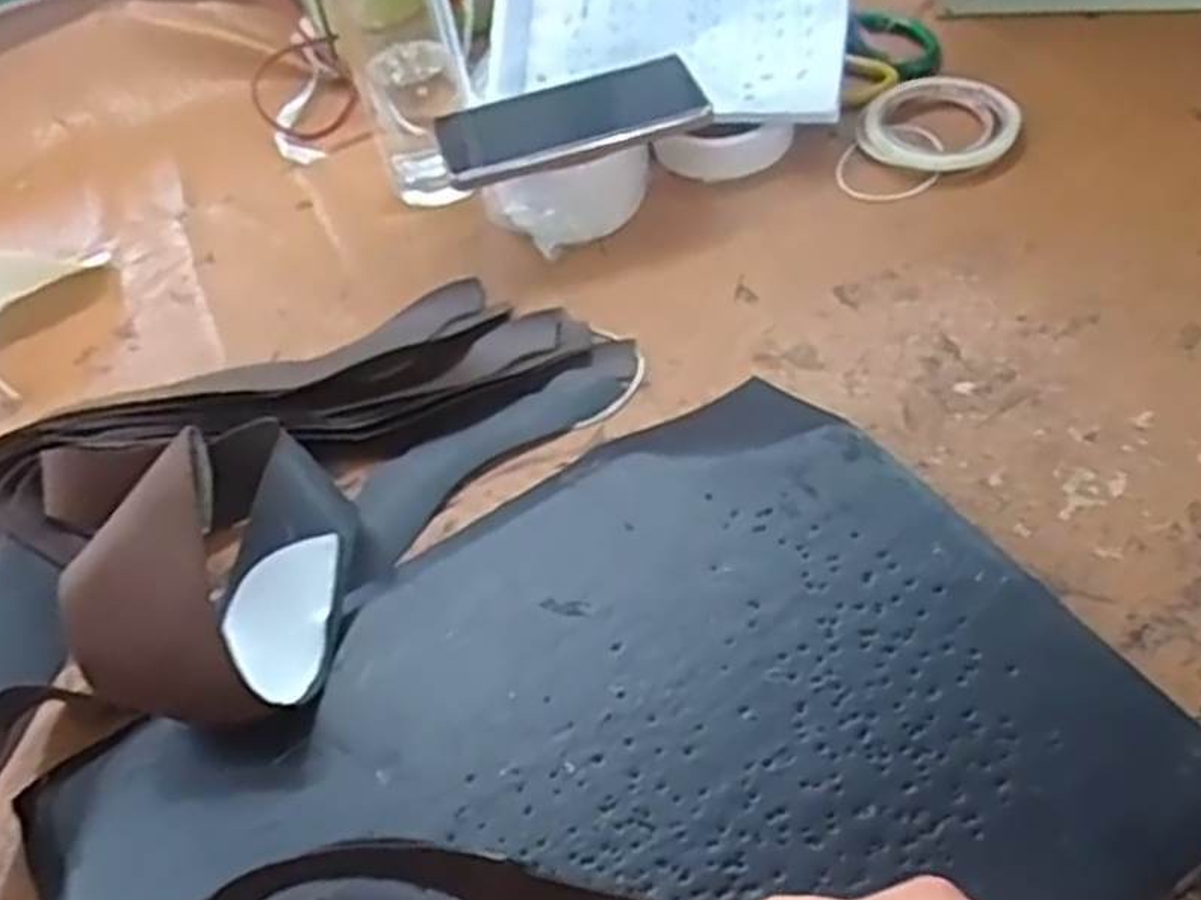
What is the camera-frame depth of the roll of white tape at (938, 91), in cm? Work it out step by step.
Opposite edges: (858, 125), (1022, 125)
Real span across the line of sight ≈ 10.5 cm
Apparent span = 1022 - 858 = 164 px
Focal length ≈ 1090 px
Distance = focal length × real span / apparent span = 1090 × 10.5 / 164 = 69.8 cm
